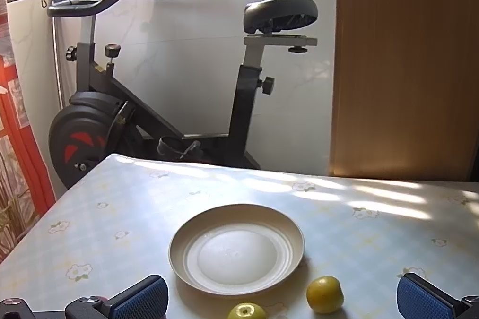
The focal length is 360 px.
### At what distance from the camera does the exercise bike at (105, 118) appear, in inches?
It's 42.8 in away.

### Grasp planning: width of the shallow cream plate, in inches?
Close to 7.8 in.

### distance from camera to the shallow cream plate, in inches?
Close to 20.9 in.

